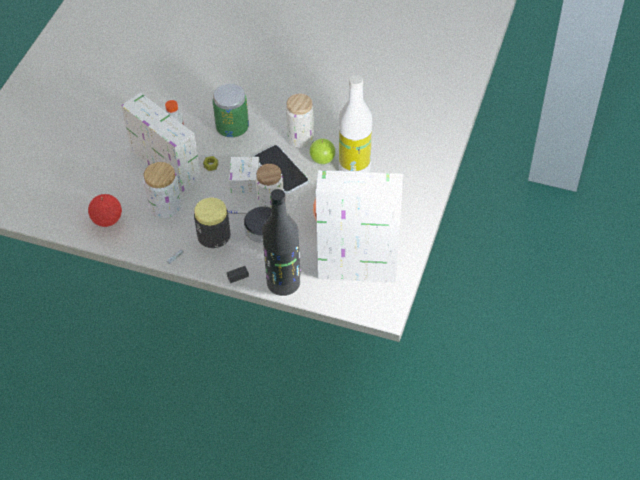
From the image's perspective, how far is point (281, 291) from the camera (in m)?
2.501

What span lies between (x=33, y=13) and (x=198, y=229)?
2258 millimetres

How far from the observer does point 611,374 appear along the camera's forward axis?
342.2cm

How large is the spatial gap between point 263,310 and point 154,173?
3.566ft

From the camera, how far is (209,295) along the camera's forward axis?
3621 mm

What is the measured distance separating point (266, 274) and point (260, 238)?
5.02 inches

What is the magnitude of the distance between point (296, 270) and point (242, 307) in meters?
1.150

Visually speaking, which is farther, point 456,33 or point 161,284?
point 161,284

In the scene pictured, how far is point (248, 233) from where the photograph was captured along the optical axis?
102.29 inches

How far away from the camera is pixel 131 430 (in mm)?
3329

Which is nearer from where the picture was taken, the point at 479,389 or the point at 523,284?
the point at 479,389

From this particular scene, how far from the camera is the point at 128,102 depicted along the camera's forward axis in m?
2.669

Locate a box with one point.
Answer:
(161, 139)

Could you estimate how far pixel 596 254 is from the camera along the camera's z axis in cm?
370.0

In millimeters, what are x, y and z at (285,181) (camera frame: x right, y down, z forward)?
(-82, -139, 2709)

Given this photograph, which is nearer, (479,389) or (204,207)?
(204,207)

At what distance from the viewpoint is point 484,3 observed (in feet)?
10.182

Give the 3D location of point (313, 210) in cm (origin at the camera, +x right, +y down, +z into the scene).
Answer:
(-1.5, -6.7, 260.5)
